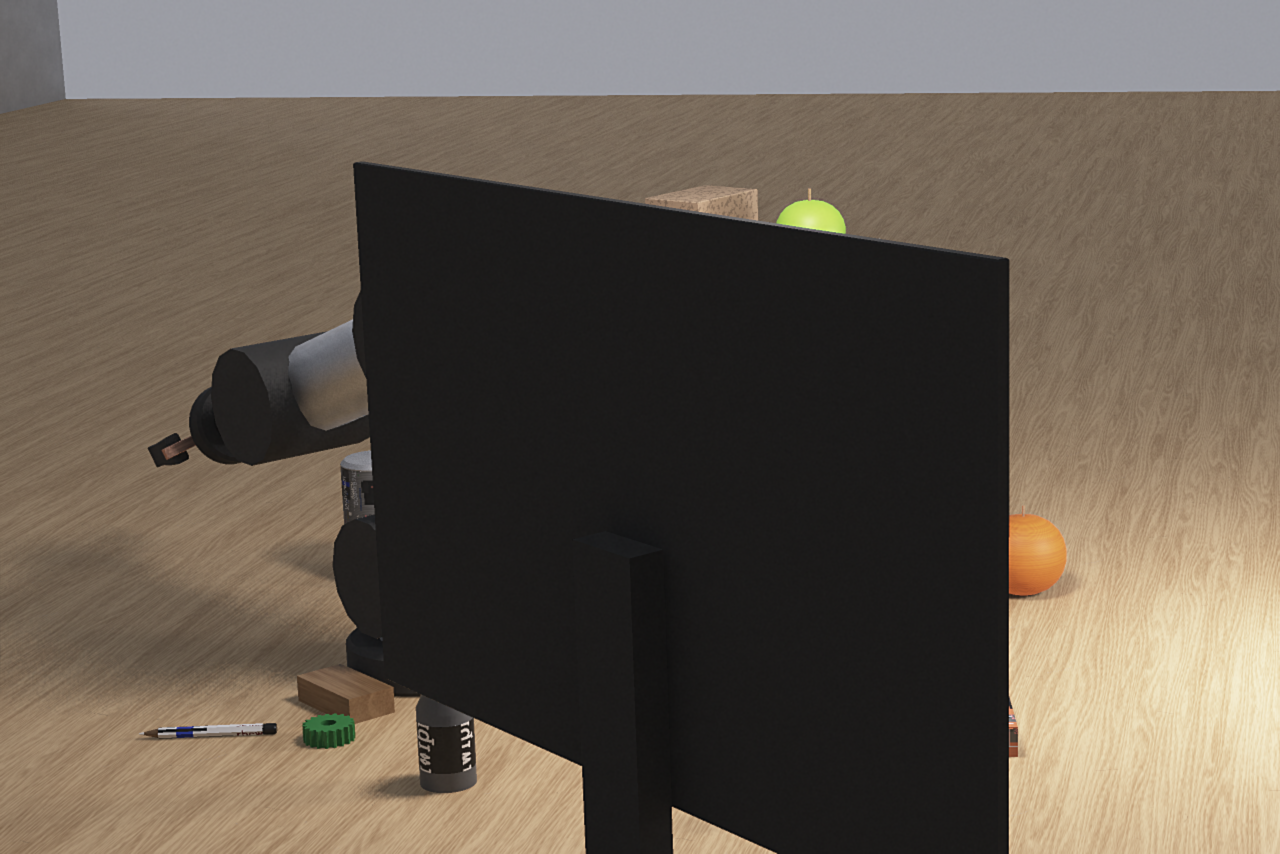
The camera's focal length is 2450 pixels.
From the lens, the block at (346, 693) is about 1.97 m away.
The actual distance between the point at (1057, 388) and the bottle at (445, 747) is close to 1.43 m.
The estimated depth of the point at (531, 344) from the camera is 1.50 m.
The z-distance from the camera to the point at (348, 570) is 2.04 m.
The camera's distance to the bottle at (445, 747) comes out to 1.80 m.
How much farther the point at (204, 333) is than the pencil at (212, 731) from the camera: 1.63 m.
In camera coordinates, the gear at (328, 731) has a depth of 1.91 m.
